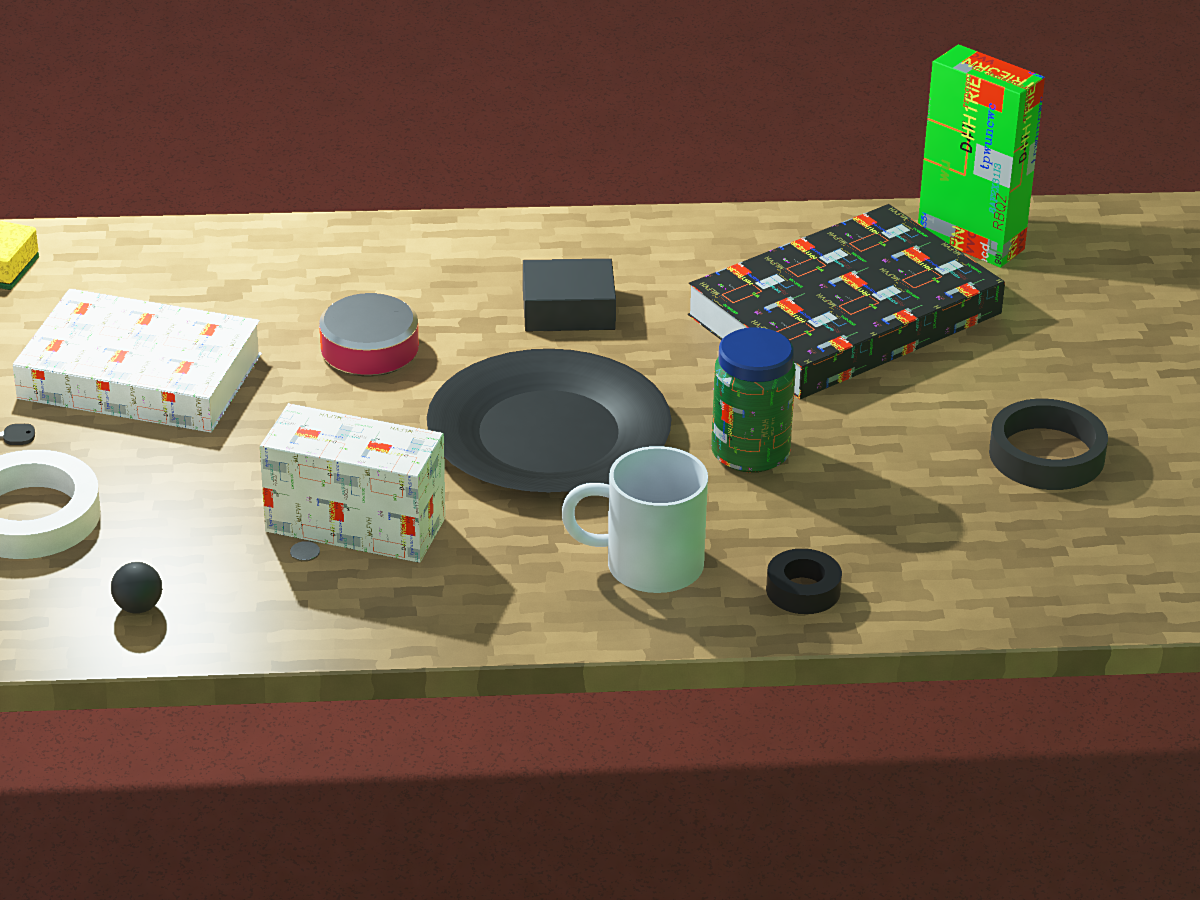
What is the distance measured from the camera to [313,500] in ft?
7.62

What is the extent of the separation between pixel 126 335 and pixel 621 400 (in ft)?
1.40

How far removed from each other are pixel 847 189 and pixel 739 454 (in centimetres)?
166.5

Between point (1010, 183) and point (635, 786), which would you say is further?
point (635, 786)

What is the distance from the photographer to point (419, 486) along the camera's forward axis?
2287 mm

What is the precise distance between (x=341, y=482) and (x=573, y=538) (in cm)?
19.4

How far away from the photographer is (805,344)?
2.52 m

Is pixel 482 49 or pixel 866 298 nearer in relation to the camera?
pixel 866 298

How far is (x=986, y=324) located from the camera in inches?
102.81

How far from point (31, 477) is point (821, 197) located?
1820 mm

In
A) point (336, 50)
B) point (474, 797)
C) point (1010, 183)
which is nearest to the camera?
point (1010, 183)

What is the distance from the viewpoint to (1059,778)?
3.09m

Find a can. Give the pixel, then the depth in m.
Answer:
(369,334), 2.523 m

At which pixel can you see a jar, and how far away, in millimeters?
(753, 400), 2380 millimeters

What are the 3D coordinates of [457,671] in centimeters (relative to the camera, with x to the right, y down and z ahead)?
(-10.8, 16.7, 223.0)

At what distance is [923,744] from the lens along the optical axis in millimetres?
3125

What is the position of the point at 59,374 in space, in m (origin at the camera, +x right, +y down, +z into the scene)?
(-0.453, -0.063, 2.472)

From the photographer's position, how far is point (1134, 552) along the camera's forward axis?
235.3 centimetres

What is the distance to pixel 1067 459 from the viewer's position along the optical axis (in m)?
2.41
